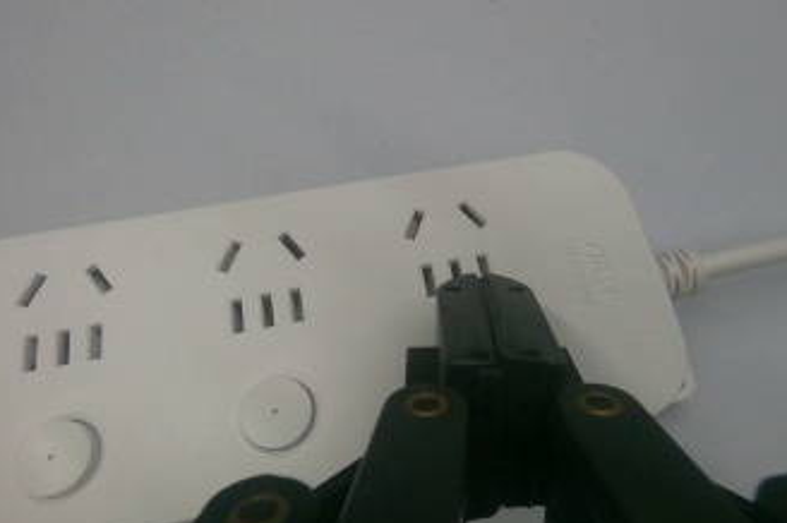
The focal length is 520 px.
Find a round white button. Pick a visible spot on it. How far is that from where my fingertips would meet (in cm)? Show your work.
Where the fingertips would meet: pixel (462, 318), depth ≈ 11.2 cm
Round white button: pixel (277, 413), depth ≈ 10.2 cm
Forward = object depth − fingertip depth = 10.2 − 11.2 = -1.0 cm
Right of the fingertips ≈ -3.7 cm
Down from the fingertips ≈ 1.8 cm
Distance = √(forward² + right² + down²) = √((-1.0)² + (-3.7)² + 1.8²) = 4.2 cm
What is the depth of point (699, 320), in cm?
14.7
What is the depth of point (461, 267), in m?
0.116
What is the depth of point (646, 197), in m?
0.161
